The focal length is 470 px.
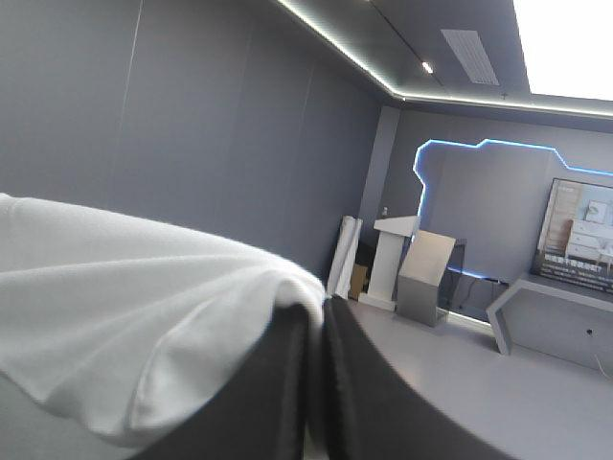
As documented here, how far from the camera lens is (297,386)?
0.275 feet

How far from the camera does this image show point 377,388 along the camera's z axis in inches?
3.11

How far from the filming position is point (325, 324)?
0.105 metres

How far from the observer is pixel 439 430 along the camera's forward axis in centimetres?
6.6

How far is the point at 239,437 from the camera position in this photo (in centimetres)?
6.4

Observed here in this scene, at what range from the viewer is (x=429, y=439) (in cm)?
6.3

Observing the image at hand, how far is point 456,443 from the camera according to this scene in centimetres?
6.2

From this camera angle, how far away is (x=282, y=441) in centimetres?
6.4

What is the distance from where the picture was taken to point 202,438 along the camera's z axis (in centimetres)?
6.4
